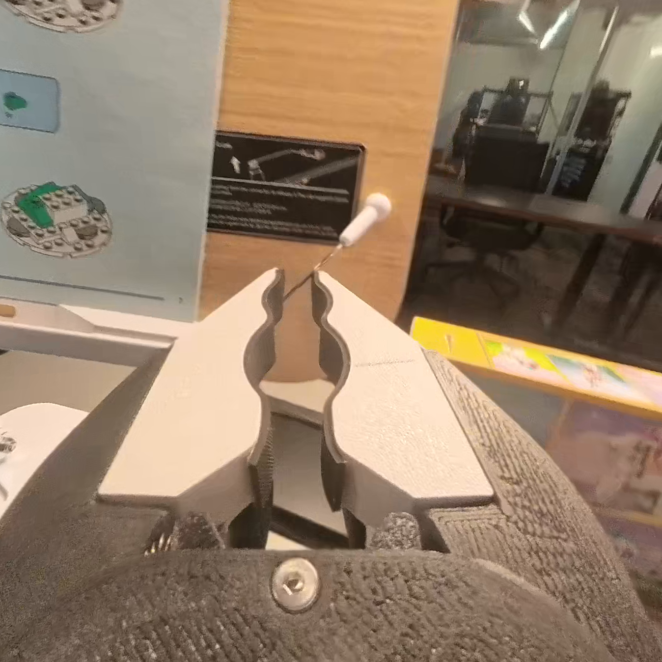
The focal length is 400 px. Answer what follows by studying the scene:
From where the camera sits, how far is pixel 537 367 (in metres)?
0.23

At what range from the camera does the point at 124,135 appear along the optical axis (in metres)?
0.14

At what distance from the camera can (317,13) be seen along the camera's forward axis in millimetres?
135

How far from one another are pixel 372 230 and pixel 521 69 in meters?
6.02

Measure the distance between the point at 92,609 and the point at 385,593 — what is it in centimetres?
3.6

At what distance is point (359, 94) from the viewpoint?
142mm

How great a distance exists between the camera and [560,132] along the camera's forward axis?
4.96m

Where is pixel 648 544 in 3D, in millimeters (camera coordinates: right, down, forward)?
(174, 117, 245)

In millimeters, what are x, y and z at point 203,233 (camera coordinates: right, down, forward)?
(-51, -40, 150)

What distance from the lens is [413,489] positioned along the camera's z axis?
68 mm

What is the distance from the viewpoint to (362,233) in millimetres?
148

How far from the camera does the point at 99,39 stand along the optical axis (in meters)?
0.13

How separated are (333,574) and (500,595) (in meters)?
0.02

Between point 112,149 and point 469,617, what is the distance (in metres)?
0.17

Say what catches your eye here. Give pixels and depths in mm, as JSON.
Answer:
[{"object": "black label", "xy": [287, 190], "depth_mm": 148}, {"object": "white stand", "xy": [31, 312], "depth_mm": 147}, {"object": "yellow set box", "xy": [644, 450], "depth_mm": 221}, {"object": "white pin", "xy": [366, 218], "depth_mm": 148}, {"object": "wooden panel", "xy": [338, 16], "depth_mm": 135}]
